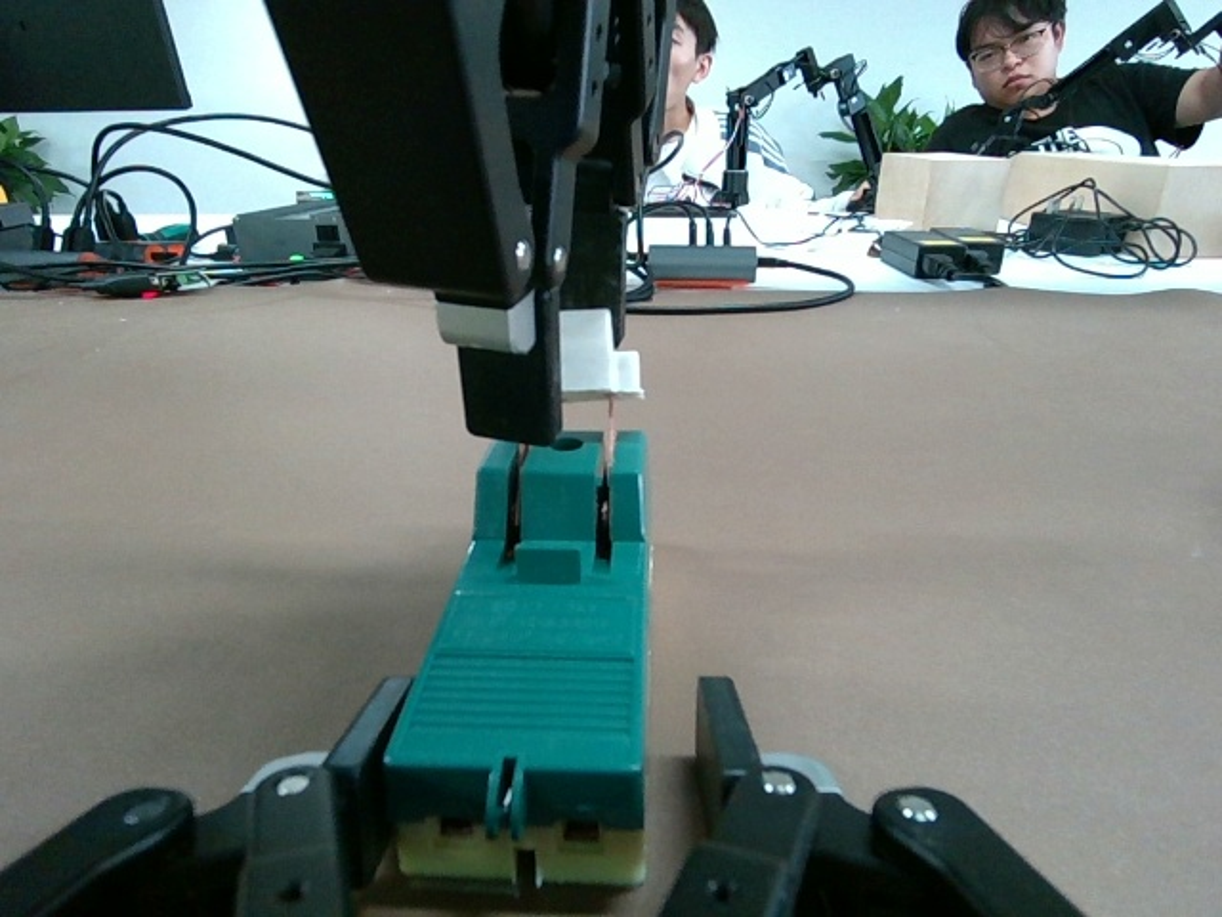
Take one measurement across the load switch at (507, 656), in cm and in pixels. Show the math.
Actual size ≈ 4.4 cm
Edge pixels: (424, 655), (648, 659)
Size in the image = √((648 - 424)² + (659 - 655)²) = 224 px
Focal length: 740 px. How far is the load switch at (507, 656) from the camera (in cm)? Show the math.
Depth = focal length · actual size / size in the image = 740 · 4.4 / 224 = 14.5 cm
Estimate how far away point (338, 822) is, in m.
0.105
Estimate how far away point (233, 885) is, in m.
0.103
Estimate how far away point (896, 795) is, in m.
0.109
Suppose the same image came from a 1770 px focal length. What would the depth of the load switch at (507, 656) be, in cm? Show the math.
Depth = focal length · actual size / size in the image = 1770 · 4.4 / 224 = 34.8 cm
